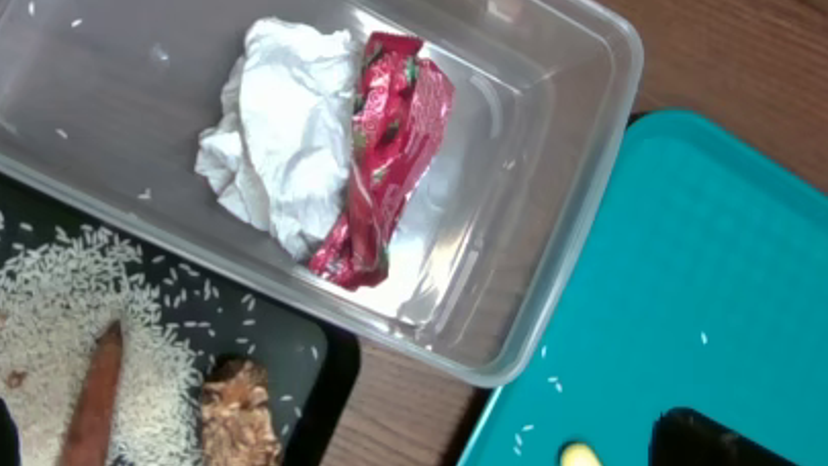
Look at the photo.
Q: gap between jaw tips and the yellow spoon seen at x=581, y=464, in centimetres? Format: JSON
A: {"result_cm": 35.2}
